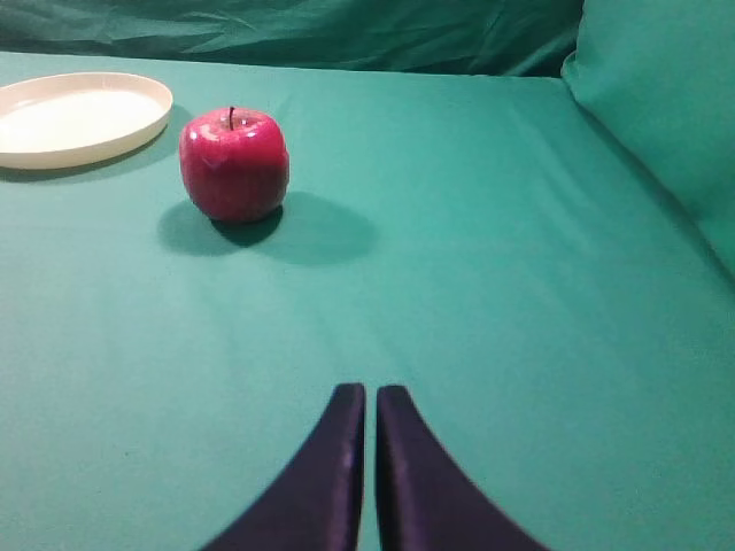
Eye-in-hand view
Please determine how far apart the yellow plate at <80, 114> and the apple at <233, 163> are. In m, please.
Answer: 0.277 m
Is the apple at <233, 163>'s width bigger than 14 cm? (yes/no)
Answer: no
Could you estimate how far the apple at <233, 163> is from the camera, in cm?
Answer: 37.0 cm
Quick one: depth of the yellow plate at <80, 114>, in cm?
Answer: 55.5 cm
